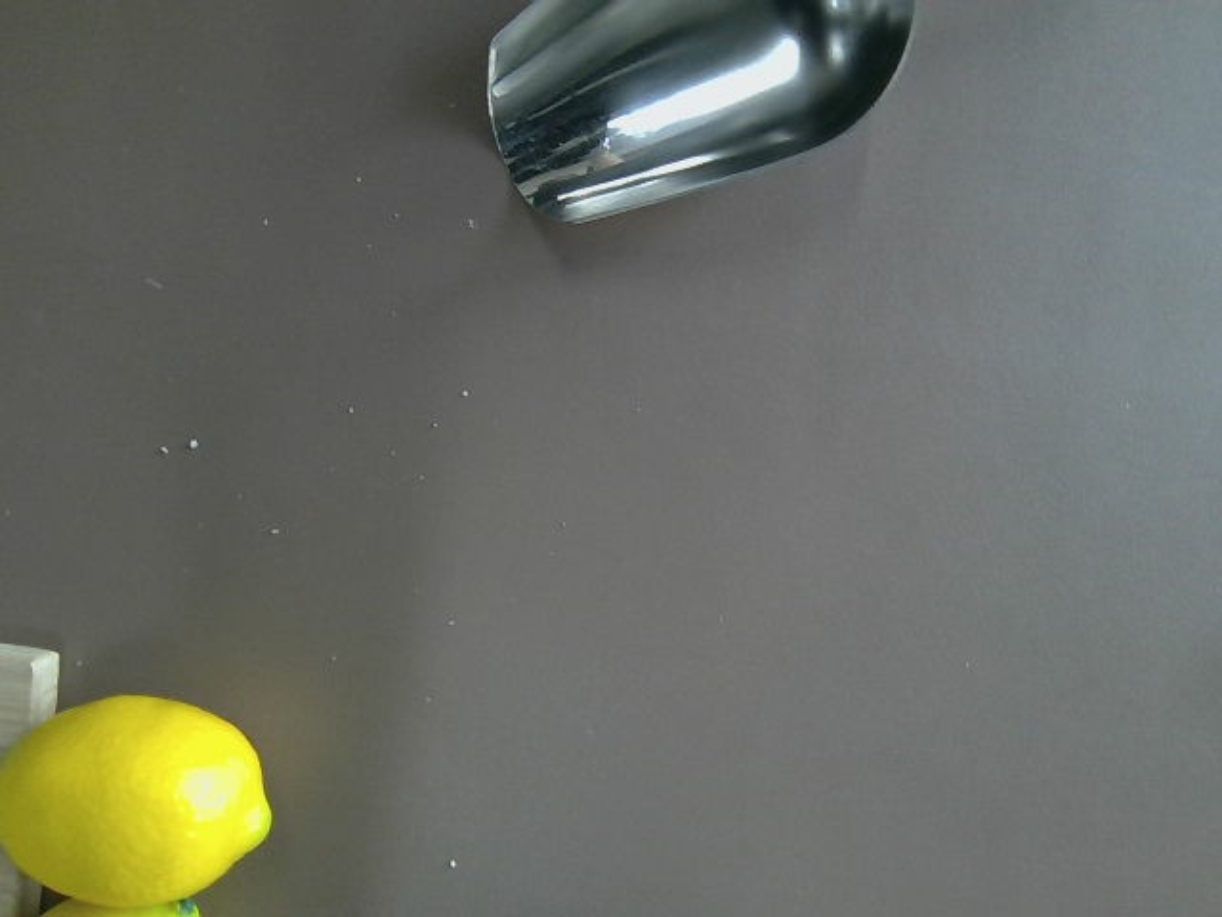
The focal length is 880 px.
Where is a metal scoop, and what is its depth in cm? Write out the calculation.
Pixel: (686, 85)
Edge pixels: (487, 111), (867, 111)
Span in the image = 867 - 487 = 380 px
Physical span: about 13.2 cm
Distance = focal length * physical span / span in the image = 880 * 13.2 / 380 = 30.6 cm
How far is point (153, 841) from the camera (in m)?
0.279
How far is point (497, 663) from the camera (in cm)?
33.9
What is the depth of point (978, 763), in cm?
34.4
